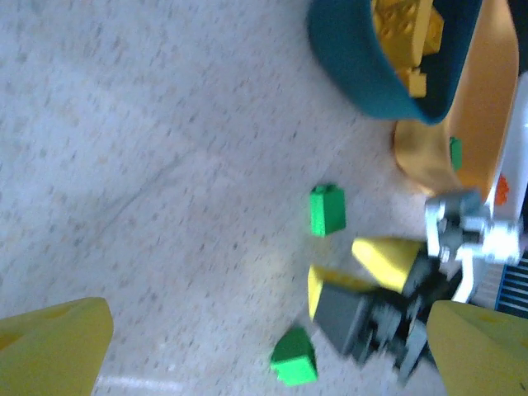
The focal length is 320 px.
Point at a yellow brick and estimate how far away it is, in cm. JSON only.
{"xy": [433, 39], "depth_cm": 32.0}
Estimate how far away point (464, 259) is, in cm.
19.1
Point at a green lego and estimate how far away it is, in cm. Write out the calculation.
Pixel: (327, 198)
Edge pixels: (327, 185), (328, 233)
Size in pixels = √((328 - 327)² + (233 - 185)²) = 48 px
True size ≈ 4.4 cm
Distance = focal length × true size / size in pixels = 320 × 4.4 / 48 = 29.3 cm
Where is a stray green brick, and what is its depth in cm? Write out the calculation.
Pixel: (455, 143)
Edge pixels: (455, 137), (456, 170)
Size in pixels = √((456 - 455)² + (170 - 137)²) = 33 px
True size ≈ 4.2 cm
Distance = focal length × true size / size in pixels = 320 × 4.2 / 33 = 40.7 cm
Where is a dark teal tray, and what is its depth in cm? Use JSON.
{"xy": [345, 45], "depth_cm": 24.0}
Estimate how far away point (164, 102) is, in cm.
19.9
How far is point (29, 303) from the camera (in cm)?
16.3
